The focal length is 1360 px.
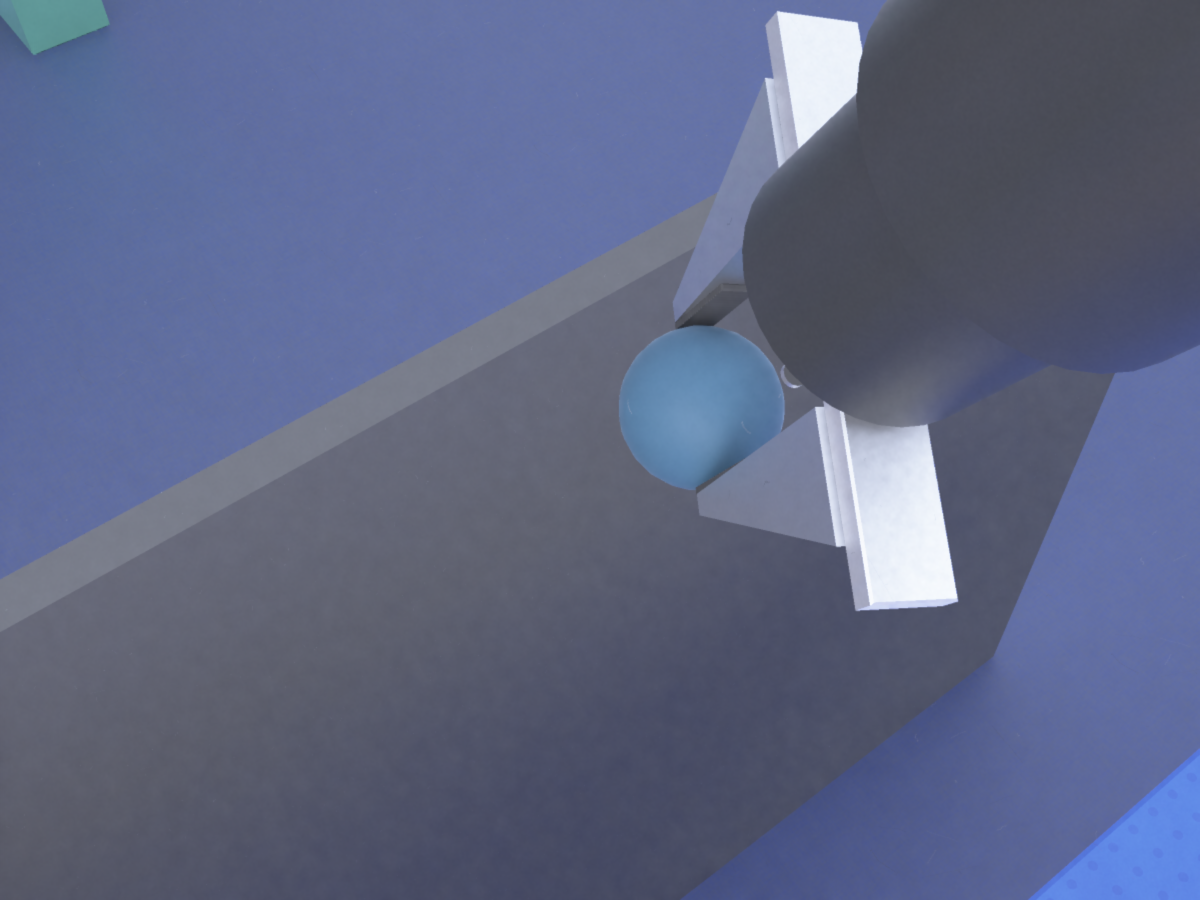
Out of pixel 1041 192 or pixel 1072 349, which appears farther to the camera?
pixel 1072 349

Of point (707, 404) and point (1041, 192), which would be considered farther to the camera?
point (707, 404)

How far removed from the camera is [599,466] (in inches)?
24.62

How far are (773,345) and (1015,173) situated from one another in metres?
0.075

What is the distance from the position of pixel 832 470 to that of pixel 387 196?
1.587 meters

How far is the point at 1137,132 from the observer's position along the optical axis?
0.158m

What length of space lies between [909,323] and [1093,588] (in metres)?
1.266

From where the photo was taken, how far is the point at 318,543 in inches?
20.82

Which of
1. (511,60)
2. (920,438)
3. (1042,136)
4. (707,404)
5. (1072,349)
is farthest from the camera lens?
(511,60)

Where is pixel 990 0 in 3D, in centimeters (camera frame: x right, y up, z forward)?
(4.9, 5.7, 17.1)

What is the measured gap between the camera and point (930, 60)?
183mm

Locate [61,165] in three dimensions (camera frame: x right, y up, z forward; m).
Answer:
(-0.723, 0.382, 1.820)

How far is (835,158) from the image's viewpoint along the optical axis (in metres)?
0.220

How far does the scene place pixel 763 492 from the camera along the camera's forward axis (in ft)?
0.925

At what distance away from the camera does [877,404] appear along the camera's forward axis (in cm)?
24.0

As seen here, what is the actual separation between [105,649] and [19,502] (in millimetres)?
1083

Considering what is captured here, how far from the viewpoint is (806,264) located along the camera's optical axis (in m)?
0.228

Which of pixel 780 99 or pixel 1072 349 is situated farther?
pixel 780 99

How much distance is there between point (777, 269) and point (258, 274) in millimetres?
1531

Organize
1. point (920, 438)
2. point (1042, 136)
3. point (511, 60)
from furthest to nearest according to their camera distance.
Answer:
point (511, 60), point (920, 438), point (1042, 136)

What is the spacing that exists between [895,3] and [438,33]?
6.218ft

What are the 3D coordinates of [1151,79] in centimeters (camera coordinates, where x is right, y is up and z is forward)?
(6.2, 4.2, 15.3)

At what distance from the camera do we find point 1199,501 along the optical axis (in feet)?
4.763
